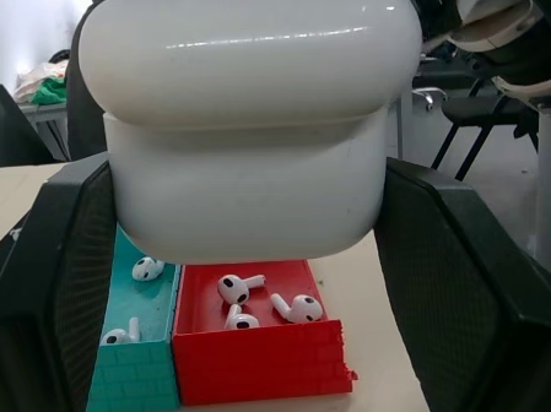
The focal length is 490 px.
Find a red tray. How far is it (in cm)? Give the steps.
Position in the image: (259, 347)
Endpoints: (171, 337), (341, 323)
Size in the image = √((341 - 171)² + (337 - 323)²) = 171 px
Actual size ≈ 7.4 cm
Depth = focal length × actual size / size in the image = 490 × 7.4 / 171 = 21.2 cm
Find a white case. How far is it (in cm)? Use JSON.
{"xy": [249, 119], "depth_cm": 7.9}
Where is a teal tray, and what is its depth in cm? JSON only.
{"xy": [139, 364], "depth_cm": 21.7}
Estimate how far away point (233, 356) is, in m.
0.212
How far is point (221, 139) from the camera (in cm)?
8.4
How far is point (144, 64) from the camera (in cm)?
7.5
